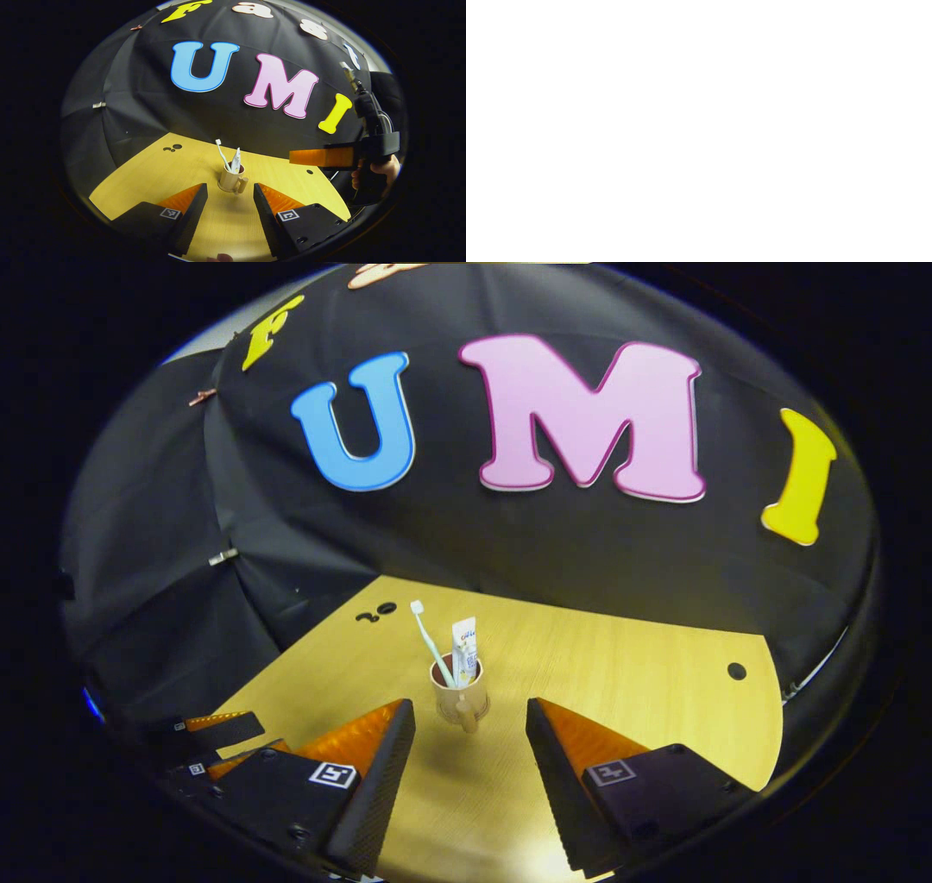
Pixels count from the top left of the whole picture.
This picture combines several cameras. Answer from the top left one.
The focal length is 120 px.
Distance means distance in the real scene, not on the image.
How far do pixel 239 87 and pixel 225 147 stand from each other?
0.426m

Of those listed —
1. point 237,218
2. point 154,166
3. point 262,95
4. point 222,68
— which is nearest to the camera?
point 237,218

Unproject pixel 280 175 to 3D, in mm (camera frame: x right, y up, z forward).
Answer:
(265, -259, 571)

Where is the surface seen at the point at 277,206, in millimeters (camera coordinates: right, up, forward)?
(44, -82, 88)

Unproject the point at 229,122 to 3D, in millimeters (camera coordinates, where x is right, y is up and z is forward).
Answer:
(-15, 72, 634)

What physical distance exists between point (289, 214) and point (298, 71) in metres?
0.640

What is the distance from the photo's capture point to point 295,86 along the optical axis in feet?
1.577

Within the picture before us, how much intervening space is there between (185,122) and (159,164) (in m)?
0.341

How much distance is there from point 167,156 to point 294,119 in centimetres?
69.5

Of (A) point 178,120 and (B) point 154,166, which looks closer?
(B) point 154,166

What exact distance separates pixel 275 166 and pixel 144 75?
101.6cm

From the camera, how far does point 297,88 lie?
485 millimetres

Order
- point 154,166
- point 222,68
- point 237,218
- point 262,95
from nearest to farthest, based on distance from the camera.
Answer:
point 237,218
point 154,166
point 222,68
point 262,95

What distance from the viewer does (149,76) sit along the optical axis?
468mm

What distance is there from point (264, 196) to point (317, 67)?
71.4cm

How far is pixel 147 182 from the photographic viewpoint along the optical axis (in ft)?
1.009

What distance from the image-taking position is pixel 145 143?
2.107ft

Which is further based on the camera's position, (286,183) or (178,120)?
(178,120)

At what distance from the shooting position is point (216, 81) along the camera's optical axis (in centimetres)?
49.5

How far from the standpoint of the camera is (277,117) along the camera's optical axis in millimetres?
581

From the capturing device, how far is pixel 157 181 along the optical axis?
333mm

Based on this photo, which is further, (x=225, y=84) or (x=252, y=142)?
(x=252, y=142)

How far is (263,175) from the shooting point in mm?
548
